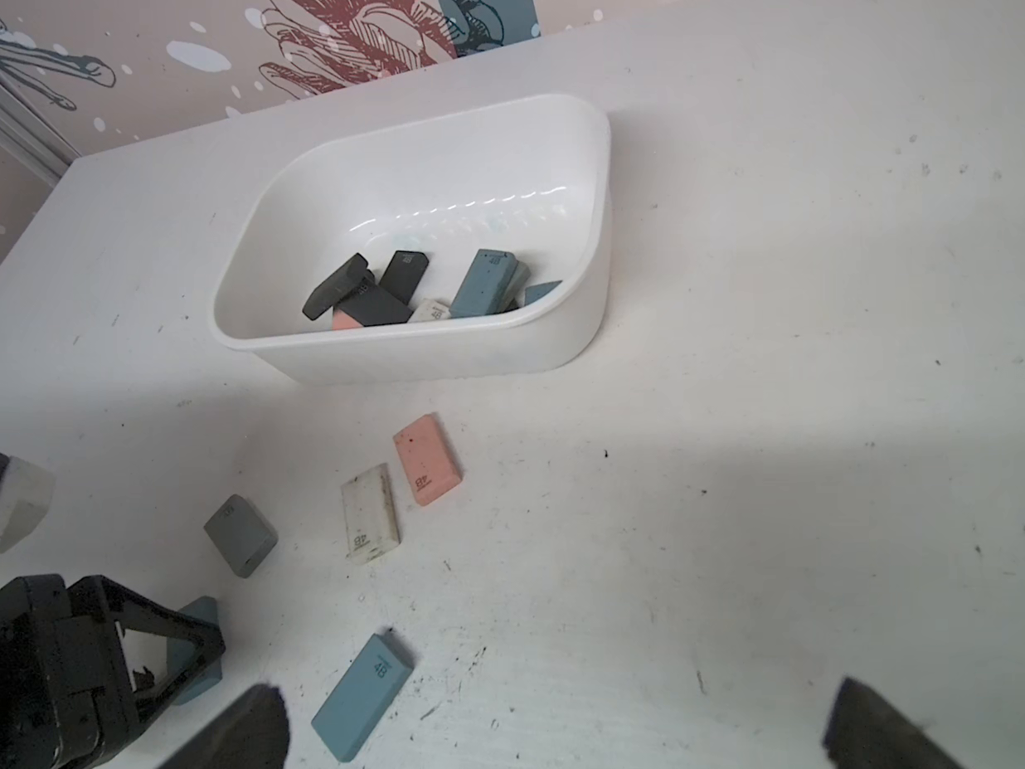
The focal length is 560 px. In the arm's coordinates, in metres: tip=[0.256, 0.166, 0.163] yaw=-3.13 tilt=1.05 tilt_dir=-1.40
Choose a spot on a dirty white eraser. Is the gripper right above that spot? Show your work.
Dirty white eraser: pixel (365, 494)
Where the gripper would land: (664, 750)
Error right in the picture ≈ -0.152 m
Error up in the picture ≈ 0.113 m
Picture right, in the arm's axes = (cos(yaw), sin(yaw)) = (cos(-3.13), sin(-3.13)) = (-1.000, -0.012)
Picture up, in the arm's axes = (-sin(yaw), cos(yaw)) = (0.012, -1.000)
Move = error right · picture right + error up · picture up = -0.152 · (-1.000, -0.012) + 0.113 · (0.012, -1.000) = (0.153, -0.111) m
Goal = tip + move = (0.256, 0.166) + (0.153, -0.111) = (0.409, 0.055) m
Distance to move = √(0.153² + (-0.111)²) = 0.189 m
Lined up (within 0.02 m)? 0.189 ≥ 0.02, so no
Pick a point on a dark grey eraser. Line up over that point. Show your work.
Dark grey eraser: pixel (238, 529)
Where the gripper would land: (664, 750)
Error right in the picture ≈ -0.234 m
Error up in the picture ≈ 0.102 m
Picture right, in the arm's axes = (cos(yaw), sin(yaw)) = (cos(-3.13), sin(-3.13)) = (-1.000, -0.012)
Picture up, in the arm's axes = (-sin(yaw), cos(yaw)) = (0.012, -1.000)
Move = error right · picture right + error up · picture up = -0.234 · (-1.000, -0.012) + 0.102 · (0.012, -1.000) = (0.235, -0.099) m
Goal = tip + move = (0.256, 0.166) + (0.235, -0.099) = (0.491, 0.067) m
Distance to move = √(0.235² + (-0.099)²) = 0.255 m
Lined up to begin with (within 0.02 m)? 0.255 ≥ 0.02, so no
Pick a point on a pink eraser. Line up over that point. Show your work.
Pink eraser: pixel (431, 470)
Where the gripper would land: (664, 750)
Error right in the picture ≈ -0.113 m
Error up in the picture ≈ 0.121 m
Picture right, in the arm's axes = (cos(yaw), sin(yaw)) = (cos(-3.13), sin(-3.13)) = (-1.000, -0.012)
Picture up, in the arm's axes = (-sin(yaw), cos(yaw)) = (0.012, -1.000)
Move = error right · picture right + error up · picture up = -0.113 · (-1.000, -0.012) + 0.121 · (0.012, -1.000) = (0.114, -0.120) m
Goal = tip + move = (0.256, 0.166) + (0.114, -0.120) = (0.370, 0.046) m
Distance to move = √(0.114² + (-0.120)²) = 0.166 m
Lined up to begin with (within 0.02 m)? 0.166 ≥ 0.02, so no
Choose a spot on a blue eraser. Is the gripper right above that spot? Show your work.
Blue eraser: pixel (348, 716)
Where the gripper would land: (664, 750)
Error right in the picture ≈ -0.141 m
Error up in the picture ≈ 0.012 m
Picture right, in the arm's axes = (cos(yaw), sin(yaw)) = (cos(-3.13), sin(-3.13)) = (-1.000, -0.012)
Picture up, in the arm's axes = (-sin(yaw), cos(yaw)) = (0.012, -1.000)
Move = error right · picture right + error up · picture up = -0.141 · (-1.000, -0.012) + 0.012 · (0.012, -1.000) = (0.141, -0.010) m
Goal = tip + move = (0.256, 0.166) + (0.141, -0.010) = (0.397, 0.156) m
Distance to move = √(0.141² + (-0.010)²) = 0.141 m
Lined up (within 0.02 m)? 0.141 ≥ 0.02, so no
